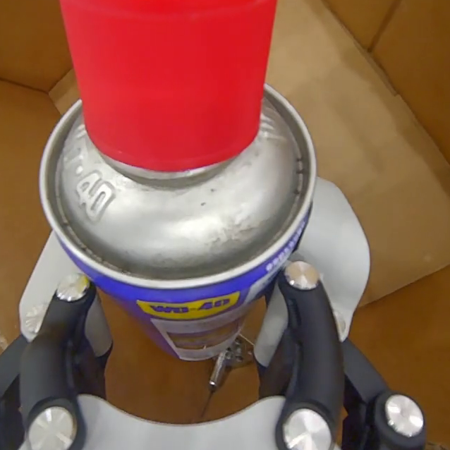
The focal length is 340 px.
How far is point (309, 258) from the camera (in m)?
0.091
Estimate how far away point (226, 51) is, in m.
0.048
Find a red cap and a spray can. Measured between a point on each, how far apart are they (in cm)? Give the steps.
Red cap: at (167, 17), depth ≈ 4.3 cm
Spray can: at (180, 172), depth ≈ 6.1 cm
Difference in the image plane ≈ 1.9 cm
Depth difference = 6.1 - 4.3 = 1.8 cm
Distance = √(difference in the image plane² + depth difference²) = √(1.9² + 1.8²) = 2.6 cm
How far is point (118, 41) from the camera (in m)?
0.046
